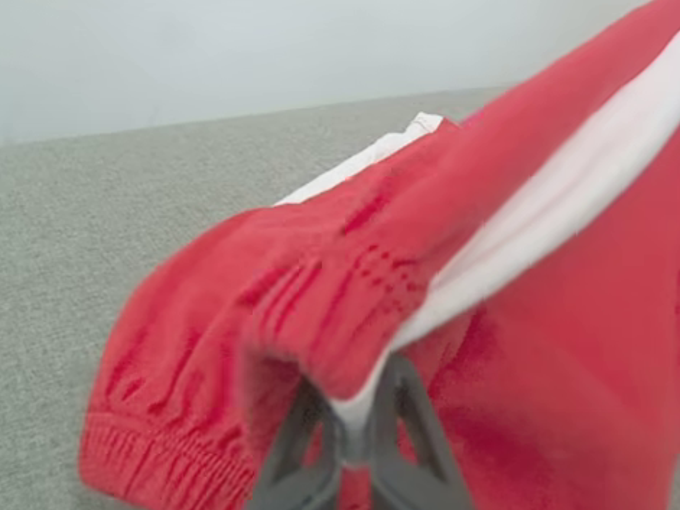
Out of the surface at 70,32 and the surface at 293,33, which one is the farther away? The surface at 293,33 sits farther back.
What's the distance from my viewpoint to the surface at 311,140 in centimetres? I'd estimate 41.8 centimeters.
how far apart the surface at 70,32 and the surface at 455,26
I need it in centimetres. It comes to 34.3 centimeters.
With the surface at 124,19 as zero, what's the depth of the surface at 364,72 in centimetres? Depth difference is 12.8 centimeters.
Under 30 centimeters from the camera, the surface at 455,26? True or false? false
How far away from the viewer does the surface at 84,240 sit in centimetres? 28.8 centimeters or so.
